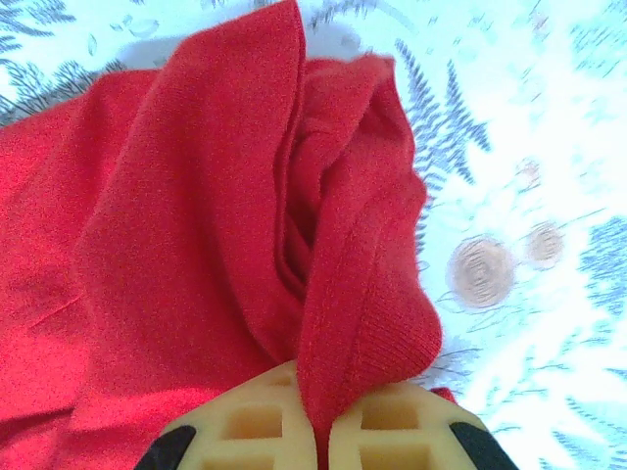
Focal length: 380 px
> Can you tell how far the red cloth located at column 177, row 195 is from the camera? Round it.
The depth is 5in.
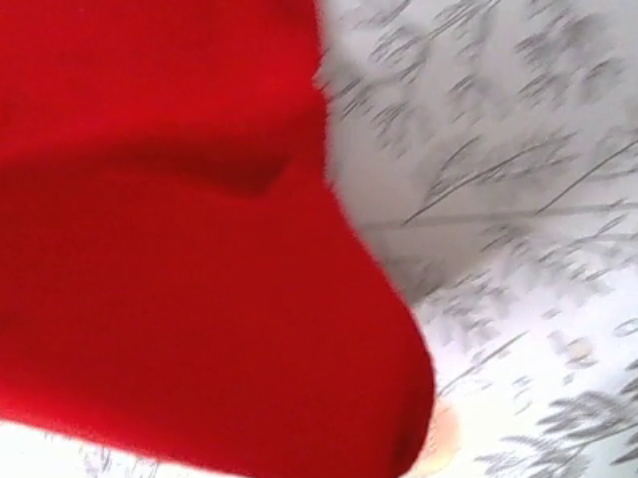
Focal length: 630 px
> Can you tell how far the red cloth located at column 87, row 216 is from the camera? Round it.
The depth is 8in.
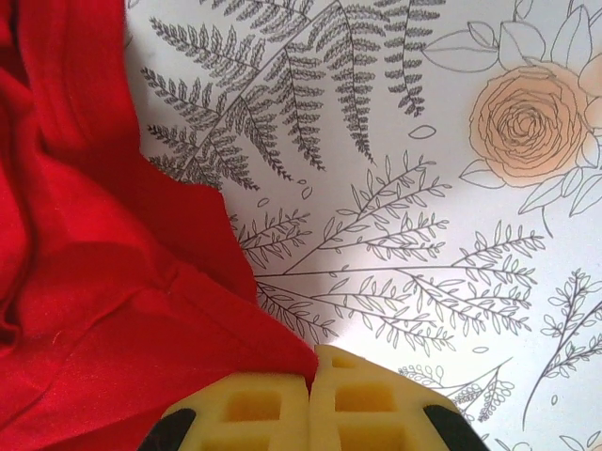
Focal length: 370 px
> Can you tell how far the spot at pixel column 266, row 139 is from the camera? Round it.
The depth is 5in.
